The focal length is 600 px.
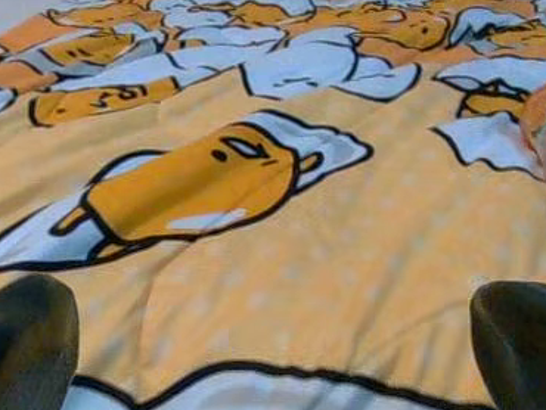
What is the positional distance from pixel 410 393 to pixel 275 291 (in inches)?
3.35

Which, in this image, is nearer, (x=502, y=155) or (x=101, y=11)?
(x=502, y=155)

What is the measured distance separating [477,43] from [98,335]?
584 mm

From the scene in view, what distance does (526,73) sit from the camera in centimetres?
58.1

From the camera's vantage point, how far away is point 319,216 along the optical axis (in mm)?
371

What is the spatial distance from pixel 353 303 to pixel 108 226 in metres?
0.146

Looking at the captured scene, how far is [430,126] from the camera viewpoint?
18.82 inches

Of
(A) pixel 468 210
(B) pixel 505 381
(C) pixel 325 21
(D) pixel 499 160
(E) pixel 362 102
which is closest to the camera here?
(B) pixel 505 381

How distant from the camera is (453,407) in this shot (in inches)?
10.46

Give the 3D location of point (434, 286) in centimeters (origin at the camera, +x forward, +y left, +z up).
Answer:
(31.5, -8.3, -4.3)

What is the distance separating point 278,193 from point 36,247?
15.2 centimetres

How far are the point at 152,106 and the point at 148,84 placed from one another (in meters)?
0.078

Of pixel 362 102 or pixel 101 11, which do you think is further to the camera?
pixel 101 11

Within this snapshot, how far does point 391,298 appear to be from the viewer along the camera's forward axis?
12.14 inches

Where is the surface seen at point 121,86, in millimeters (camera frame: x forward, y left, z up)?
(587, 149, 115)

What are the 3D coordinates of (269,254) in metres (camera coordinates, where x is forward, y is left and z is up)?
(0.339, 0.003, -0.028)

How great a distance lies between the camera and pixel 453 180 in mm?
406

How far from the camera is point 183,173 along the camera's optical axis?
0.390 m

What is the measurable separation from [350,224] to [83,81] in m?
0.365

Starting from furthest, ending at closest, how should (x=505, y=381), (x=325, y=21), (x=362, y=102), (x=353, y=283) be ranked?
(x=325, y=21)
(x=362, y=102)
(x=353, y=283)
(x=505, y=381)

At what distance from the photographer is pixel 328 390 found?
269mm

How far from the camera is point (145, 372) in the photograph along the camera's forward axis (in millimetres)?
280
